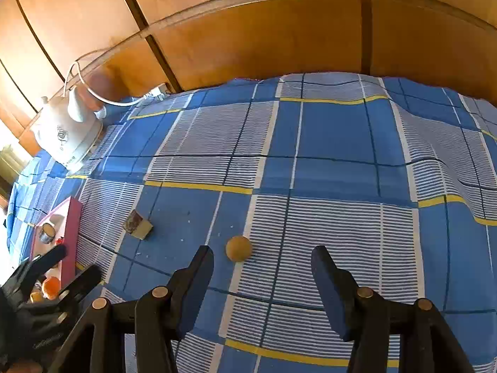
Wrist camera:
hey, in this photo is the blue plaid cloth at 421,188 on the left or right side of the small round tan fruit at 238,248?
right
Is a gripper opening of 0.01 meters wide enough to fit around the small round tan fruit at 238,248? (Y/N)
N
Answer down or up: on screen, which way is the blue plaid cloth at 421,188 from the small round tan fruit at 238,248?
up
